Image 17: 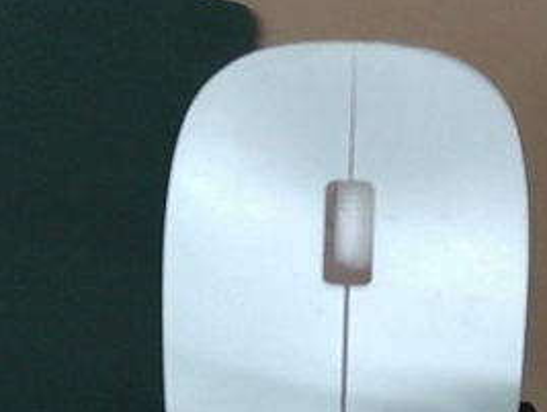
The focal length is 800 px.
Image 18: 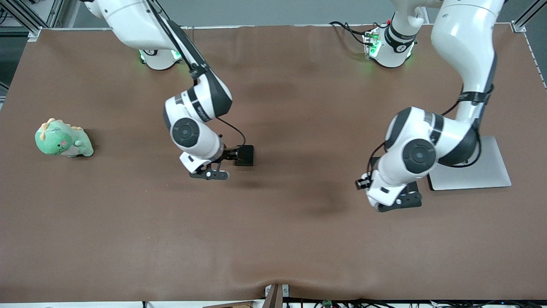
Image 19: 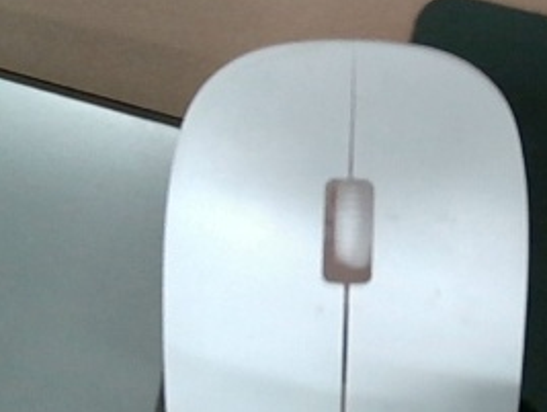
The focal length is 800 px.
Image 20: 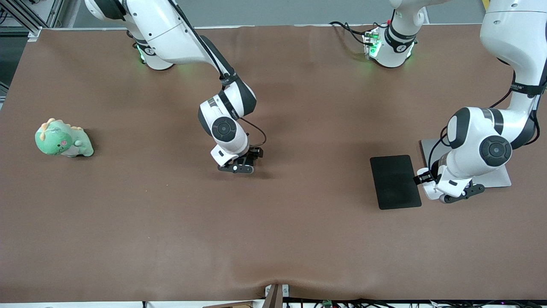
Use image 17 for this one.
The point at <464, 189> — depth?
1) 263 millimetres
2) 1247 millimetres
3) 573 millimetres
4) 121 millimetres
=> 4)
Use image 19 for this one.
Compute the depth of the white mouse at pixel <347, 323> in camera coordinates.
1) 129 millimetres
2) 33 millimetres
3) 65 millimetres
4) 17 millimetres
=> 1)
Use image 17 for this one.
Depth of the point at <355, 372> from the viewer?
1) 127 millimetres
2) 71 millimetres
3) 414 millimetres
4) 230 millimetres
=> 1)
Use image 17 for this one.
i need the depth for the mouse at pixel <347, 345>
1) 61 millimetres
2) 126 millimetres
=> 2)
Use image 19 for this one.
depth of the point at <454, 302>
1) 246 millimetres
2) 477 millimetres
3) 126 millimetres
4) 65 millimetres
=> 3)
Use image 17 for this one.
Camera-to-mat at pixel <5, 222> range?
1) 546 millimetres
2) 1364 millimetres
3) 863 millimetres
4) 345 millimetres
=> 4)
